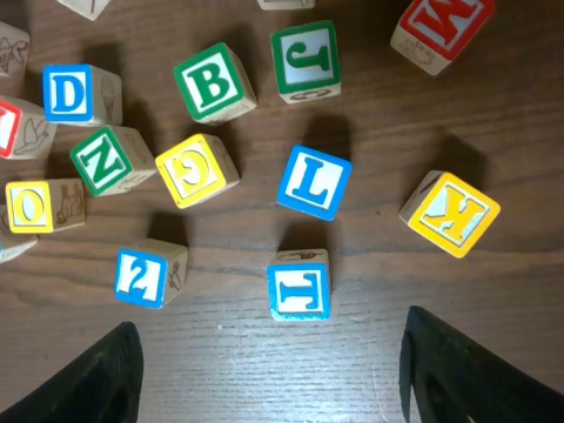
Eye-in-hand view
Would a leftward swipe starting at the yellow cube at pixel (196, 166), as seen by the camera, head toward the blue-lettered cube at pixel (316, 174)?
no
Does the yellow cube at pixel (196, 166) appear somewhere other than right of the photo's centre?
yes
